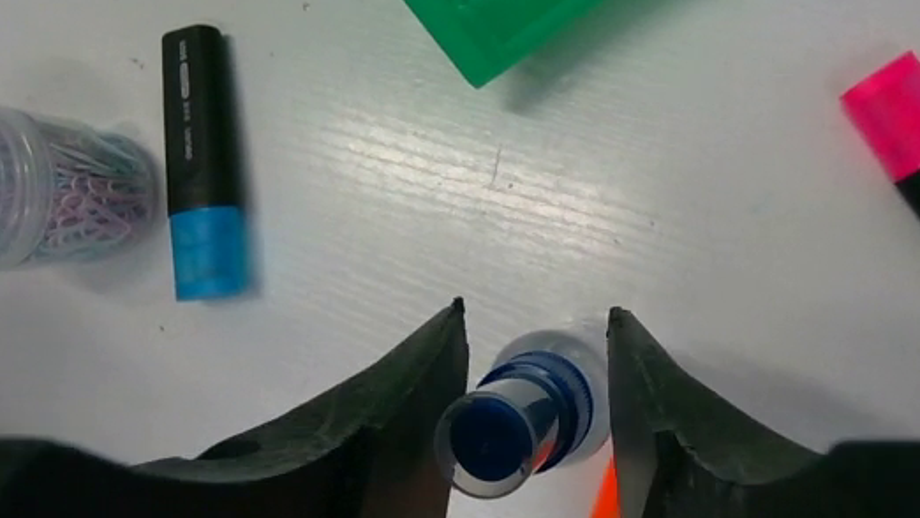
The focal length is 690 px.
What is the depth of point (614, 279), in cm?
23.6
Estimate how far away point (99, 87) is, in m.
0.281
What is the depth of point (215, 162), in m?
0.254
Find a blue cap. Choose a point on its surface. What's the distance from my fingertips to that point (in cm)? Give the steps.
Where the fingertips would meet: at (534, 327), depth ≈ 14.9 cm
Blue cap: at (207, 235), depth ≈ 25.0 cm
Forward = object depth - fingertip depth = 25.0 - 14.9 = 10.1 cm
Right of the fingertips ≈ -12.3 cm
Down from the fingertips ≈ -2.0 cm
Total distance = √(forward² + right² + down²) = √(10.1² + (-12.3)² + (-2.0)²) = 16.0 cm
